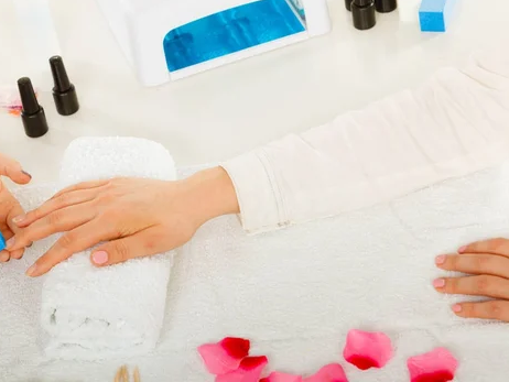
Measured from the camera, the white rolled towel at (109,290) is 4.6 ft away.
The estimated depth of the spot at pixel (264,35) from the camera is 5.8 ft.
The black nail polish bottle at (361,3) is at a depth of 5.7 ft.
